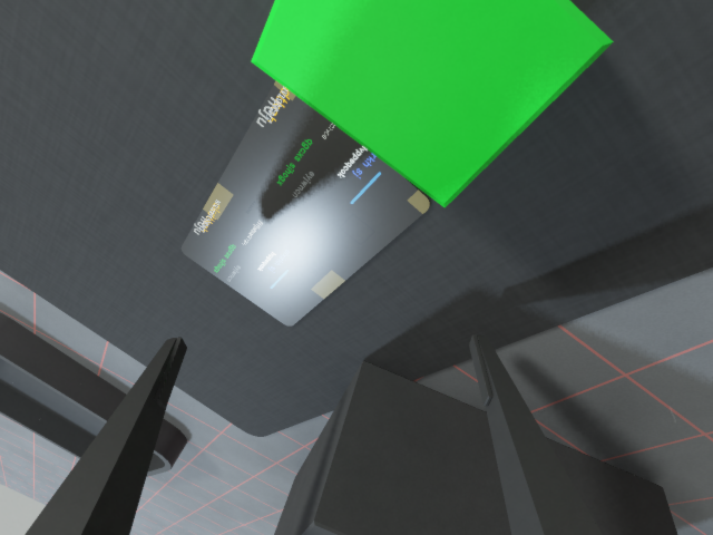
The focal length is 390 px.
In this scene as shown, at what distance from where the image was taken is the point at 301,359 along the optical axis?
180mm

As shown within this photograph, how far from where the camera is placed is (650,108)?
8.6 centimetres

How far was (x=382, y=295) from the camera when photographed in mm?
141

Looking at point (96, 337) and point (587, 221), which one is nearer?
point (587, 221)

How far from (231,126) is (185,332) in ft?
0.380

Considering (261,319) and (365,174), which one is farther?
(261,319)

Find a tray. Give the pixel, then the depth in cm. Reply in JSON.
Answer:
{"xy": [74, 386], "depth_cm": 24.1}

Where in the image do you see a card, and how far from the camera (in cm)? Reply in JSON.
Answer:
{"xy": [299, 210], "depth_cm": 12.6}

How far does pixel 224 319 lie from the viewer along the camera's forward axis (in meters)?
0.176

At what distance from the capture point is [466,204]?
111 millimetres

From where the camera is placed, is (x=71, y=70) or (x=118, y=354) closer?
(x=71, y=70)

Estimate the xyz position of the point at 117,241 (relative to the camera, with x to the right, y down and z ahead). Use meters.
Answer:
(-0.098, -0.011, 0.161)

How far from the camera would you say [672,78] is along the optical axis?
81 millimetres

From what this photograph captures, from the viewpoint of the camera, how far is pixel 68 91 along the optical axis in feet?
0.400

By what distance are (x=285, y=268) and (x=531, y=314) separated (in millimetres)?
87

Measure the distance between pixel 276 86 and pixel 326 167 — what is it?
25 millimetres

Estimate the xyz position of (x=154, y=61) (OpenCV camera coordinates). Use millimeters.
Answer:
(-56, -57, 108)

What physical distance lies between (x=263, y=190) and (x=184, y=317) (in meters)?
0.091

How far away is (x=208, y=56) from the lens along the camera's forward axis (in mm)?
104

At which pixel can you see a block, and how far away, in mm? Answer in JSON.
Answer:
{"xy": [429, 75], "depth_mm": 66}
